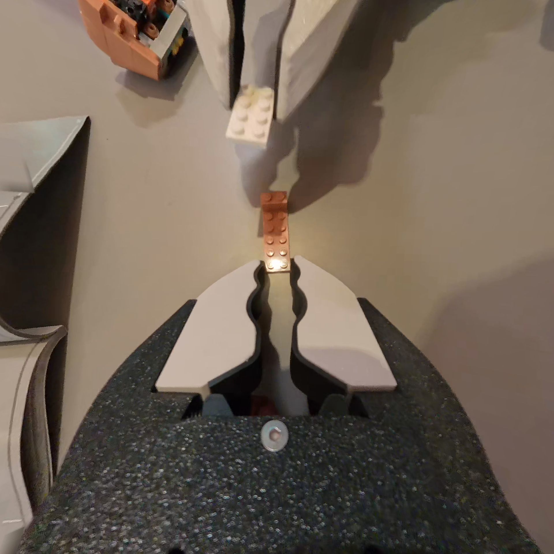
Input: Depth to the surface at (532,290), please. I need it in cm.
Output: ~13.7 centimetres
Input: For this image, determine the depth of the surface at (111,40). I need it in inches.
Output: ~5.8 inches
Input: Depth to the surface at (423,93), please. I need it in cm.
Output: ~16.5 centimetres
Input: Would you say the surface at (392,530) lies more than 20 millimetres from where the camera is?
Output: Yep
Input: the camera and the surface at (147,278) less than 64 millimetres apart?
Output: Nope
